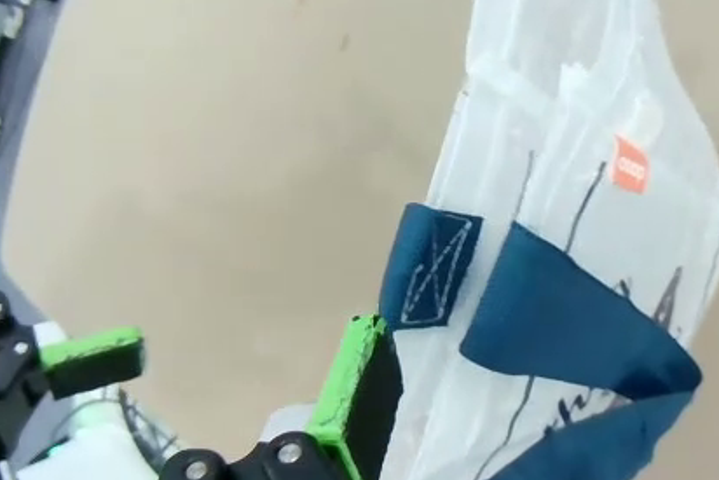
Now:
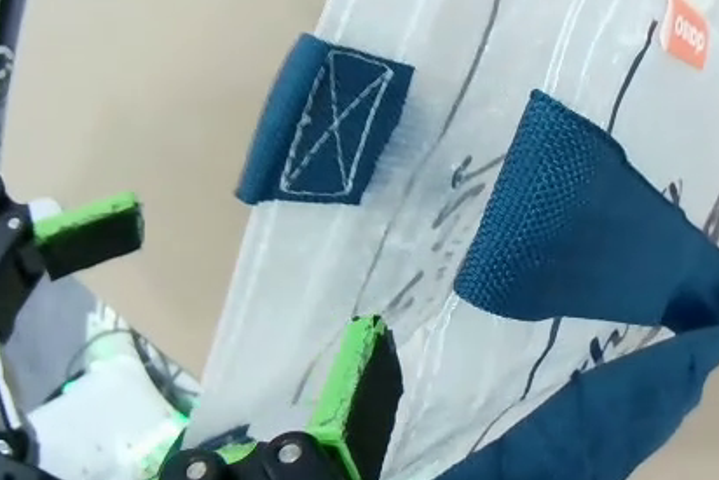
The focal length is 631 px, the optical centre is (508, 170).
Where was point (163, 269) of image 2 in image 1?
[164, 344]
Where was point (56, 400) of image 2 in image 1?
[42, 462]
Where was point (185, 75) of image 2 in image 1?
[195, 166]
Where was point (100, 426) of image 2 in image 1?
out of view
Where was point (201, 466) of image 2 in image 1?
on the gripper
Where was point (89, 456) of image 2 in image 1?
out of view
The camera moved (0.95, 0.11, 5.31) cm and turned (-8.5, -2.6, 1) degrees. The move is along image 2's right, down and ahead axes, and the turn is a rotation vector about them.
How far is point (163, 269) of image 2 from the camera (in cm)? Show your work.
Same point in image 1: (164, 344)
Lens distortion: too large to triangulate
Depth ≈ 49.9 cm
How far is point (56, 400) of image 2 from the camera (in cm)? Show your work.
Same point in image 1: (42, 462)
Lens distortion: too large to triangulate
Depth ≈ 61.2 cm
